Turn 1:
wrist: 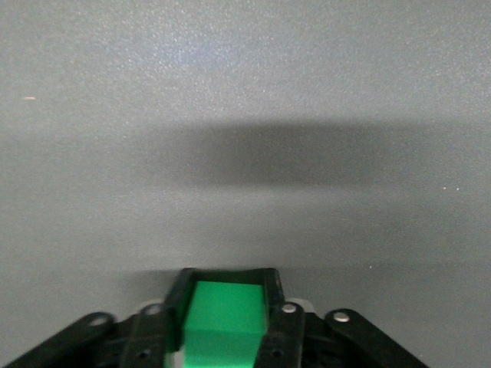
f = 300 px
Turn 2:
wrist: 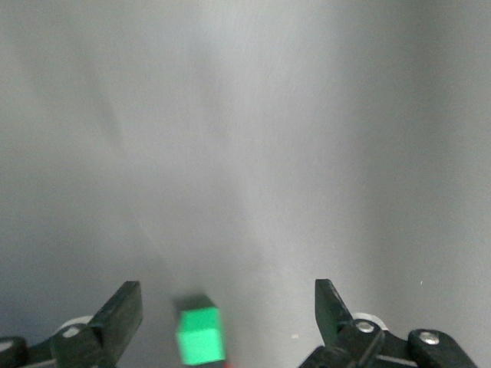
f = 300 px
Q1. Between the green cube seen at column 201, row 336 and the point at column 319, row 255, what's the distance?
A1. 14.1 cm

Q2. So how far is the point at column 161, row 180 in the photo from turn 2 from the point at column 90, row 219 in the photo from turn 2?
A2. 7.8 cm

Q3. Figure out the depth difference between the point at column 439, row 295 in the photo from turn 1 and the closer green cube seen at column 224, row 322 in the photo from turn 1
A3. 2.6 cm

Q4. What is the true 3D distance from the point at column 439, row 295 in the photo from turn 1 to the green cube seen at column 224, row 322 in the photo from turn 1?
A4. 11.2 cm

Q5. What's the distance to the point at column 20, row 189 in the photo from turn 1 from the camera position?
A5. 14.1 cm

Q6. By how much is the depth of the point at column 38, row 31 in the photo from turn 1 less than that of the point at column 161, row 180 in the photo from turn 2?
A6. 15.6 cm

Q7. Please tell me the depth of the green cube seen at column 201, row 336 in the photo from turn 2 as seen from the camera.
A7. 28.8 cm

